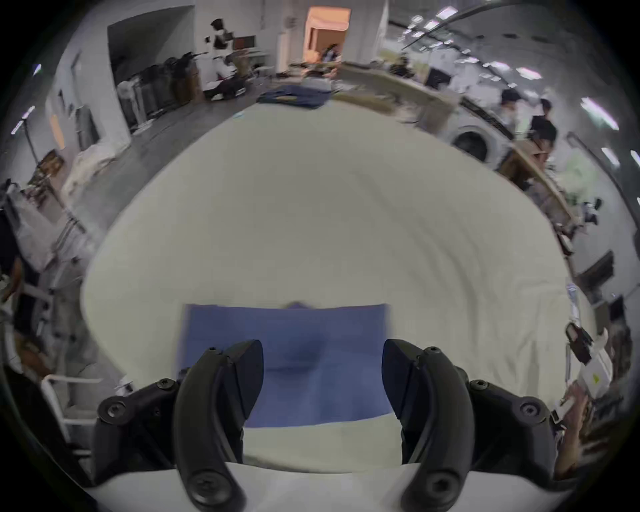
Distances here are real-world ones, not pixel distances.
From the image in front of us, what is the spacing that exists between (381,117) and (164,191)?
865mm

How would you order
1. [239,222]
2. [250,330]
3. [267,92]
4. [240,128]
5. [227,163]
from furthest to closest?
[267,92] > [240,128] > [227,163] > [239,222] > [250,330]

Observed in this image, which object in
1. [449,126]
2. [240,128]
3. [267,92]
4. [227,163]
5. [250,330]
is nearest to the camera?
[250,330]

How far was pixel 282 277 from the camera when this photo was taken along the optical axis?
257 mm

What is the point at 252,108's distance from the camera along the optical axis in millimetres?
548

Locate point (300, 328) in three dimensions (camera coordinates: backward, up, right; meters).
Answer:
(-0.225, -0.090, -0.024)

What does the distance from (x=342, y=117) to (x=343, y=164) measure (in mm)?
343

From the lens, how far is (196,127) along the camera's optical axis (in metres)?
1.595

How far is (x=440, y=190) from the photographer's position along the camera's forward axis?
42.9cm

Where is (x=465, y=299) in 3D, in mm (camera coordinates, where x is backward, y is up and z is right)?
(-277, -78, 267)

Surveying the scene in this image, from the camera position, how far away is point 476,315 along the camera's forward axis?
26.3cm

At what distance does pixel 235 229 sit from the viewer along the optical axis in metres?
0.286

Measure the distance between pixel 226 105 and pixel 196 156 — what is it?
2711mm

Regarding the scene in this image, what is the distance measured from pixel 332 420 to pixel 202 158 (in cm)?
57.0

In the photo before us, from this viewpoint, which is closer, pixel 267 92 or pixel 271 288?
pixel 271 288

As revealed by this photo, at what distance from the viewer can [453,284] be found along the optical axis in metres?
0.288

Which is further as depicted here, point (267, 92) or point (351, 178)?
point (267, 92)

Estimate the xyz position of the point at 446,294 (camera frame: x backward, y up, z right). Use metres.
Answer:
(-0.276, -0.066, 0.216)

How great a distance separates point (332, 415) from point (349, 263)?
212 mm

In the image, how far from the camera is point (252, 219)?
0.298 meters

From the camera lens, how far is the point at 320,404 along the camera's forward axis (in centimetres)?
18.3

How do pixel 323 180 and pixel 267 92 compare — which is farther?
pixel 267 92

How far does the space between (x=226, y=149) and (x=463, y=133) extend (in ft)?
4.954
